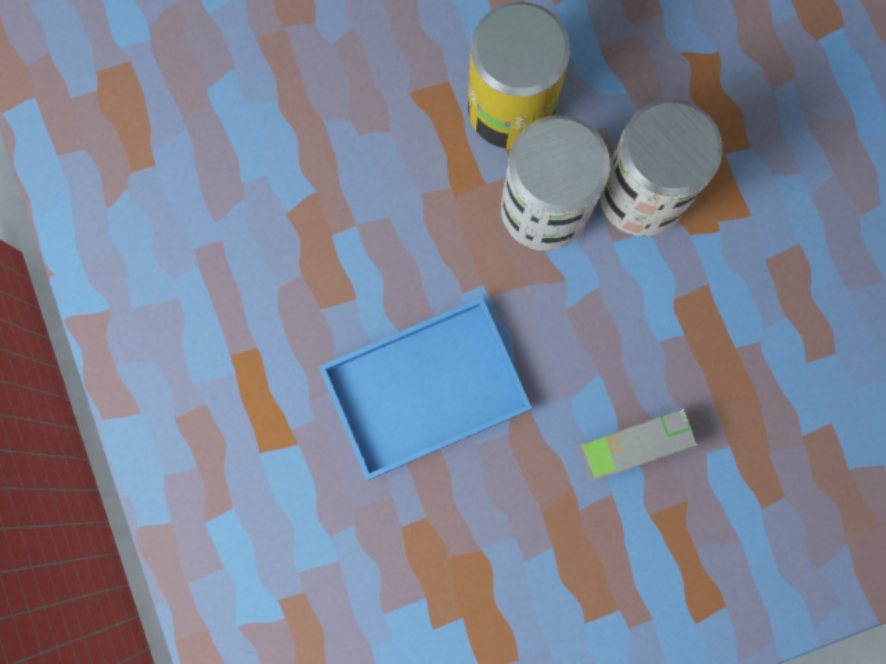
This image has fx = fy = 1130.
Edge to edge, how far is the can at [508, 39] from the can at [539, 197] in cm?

1.7

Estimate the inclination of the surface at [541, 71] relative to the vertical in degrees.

90

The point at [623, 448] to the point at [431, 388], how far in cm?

14.6

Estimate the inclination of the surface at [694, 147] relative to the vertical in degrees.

90

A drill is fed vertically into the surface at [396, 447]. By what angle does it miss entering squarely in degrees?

0

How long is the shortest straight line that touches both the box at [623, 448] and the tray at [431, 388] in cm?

4.3

